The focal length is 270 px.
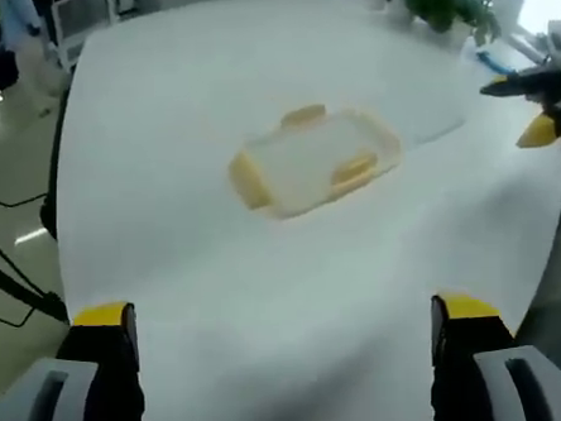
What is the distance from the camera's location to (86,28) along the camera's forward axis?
1.079 m

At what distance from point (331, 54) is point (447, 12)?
0.495m

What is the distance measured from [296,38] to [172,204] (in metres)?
0.507

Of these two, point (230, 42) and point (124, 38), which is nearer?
point (230, 42)

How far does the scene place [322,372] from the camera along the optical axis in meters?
0.182

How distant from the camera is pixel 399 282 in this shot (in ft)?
0.741

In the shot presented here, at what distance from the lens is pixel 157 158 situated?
0.301 metres

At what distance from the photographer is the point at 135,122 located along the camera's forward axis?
341 mm

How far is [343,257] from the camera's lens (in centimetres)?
24.0

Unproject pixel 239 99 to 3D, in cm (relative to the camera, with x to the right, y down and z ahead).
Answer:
(-6.3, -16.6, 37.6)

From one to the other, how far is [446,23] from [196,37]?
0.757 meters

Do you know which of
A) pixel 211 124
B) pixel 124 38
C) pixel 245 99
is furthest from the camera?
pixel 124 38

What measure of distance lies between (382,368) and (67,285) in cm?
30.1

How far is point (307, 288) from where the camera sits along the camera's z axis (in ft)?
0.732

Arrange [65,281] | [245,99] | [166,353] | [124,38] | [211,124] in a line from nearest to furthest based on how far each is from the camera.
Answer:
[166,353] < [65,281] < [211,124] < [245,99] < [124,38]

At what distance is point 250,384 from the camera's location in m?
0.175

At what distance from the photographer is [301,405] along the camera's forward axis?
6.56 inches

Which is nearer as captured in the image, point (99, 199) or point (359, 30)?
point (99, 199)

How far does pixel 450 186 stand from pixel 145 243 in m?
0.360

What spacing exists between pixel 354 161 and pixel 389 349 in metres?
0.185

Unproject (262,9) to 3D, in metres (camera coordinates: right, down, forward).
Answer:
(-0.065, -0.667, 0.713)

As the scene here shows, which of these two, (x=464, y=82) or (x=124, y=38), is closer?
(x=464, y=82)

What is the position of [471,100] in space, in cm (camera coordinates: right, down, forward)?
(42.3, -22.7, 44.1)
